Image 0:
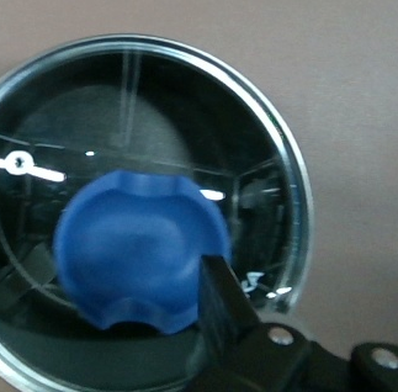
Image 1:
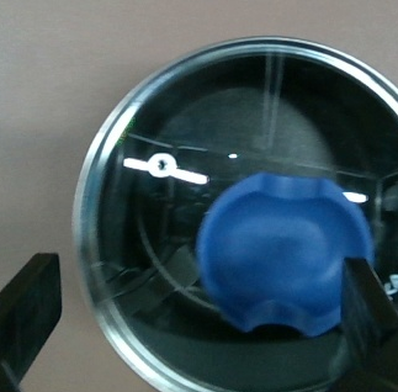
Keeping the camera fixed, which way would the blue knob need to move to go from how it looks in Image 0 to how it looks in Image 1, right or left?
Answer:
right
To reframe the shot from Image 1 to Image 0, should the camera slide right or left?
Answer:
right
